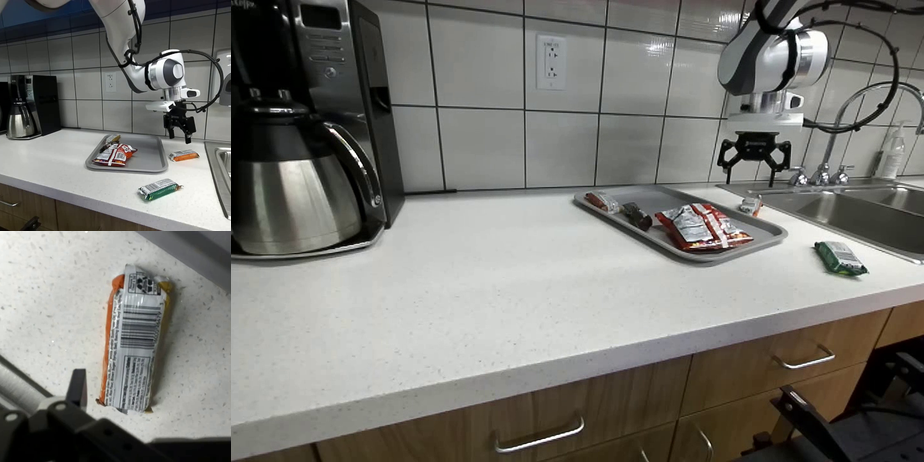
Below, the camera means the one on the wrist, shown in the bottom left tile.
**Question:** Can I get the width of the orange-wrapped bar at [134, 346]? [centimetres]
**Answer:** Around 4.1 cm, I'd say.

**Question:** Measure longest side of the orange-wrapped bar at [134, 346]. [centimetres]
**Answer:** Best guess, 10.9 cm.

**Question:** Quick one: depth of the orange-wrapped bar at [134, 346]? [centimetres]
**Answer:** 19.8 cm from the camera.

